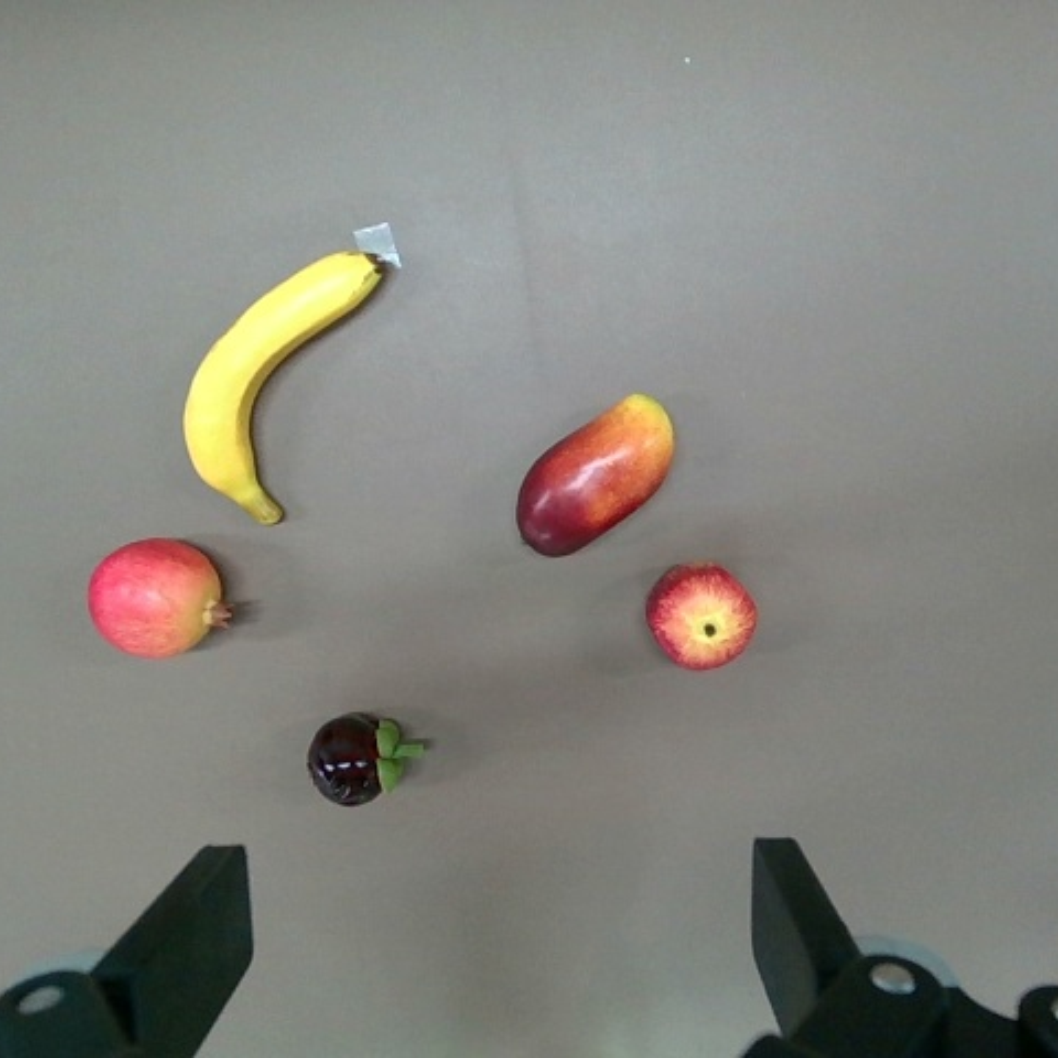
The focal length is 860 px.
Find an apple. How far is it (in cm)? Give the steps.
Location: (702, 616)
Opposite edges: (646, 617), (757, 617)
Apparent span = 757 − 646 = 111 px
True span ≈ 7.0 cm
Depth = focal length × true span ÷ apparent span = 860 × 7.0 ÷ 111 = 54.2 cm
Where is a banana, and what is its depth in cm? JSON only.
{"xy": [232, 371], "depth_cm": 53.0}
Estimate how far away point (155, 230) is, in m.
0.544
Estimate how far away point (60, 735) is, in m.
0.608
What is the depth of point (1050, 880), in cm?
63.9
